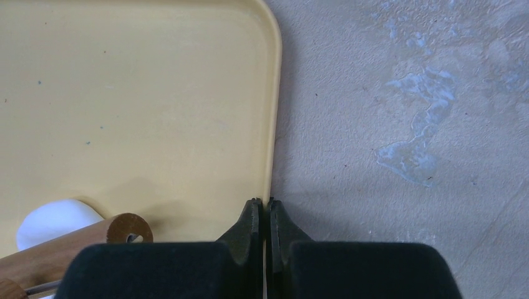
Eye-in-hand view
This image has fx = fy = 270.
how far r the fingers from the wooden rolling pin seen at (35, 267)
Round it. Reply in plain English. Straight-line range from the fingertips to the wooden rolling pin seen at (35, 267): 11 centimeters.
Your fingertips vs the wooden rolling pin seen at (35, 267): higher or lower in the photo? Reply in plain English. The fingertips are higher in the photo.
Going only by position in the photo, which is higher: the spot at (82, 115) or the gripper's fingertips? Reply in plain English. The spot at (82, 115) is higher in the photo.
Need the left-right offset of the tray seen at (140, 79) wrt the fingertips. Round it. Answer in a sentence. For the fingers to line up with the tray seen at (140, 79), the hand should shift 7 centimeters left.
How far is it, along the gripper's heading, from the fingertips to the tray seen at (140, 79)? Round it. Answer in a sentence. For the fingertips to be even with the tray seen at (140, 79), the arm must advance 6 centimeters.
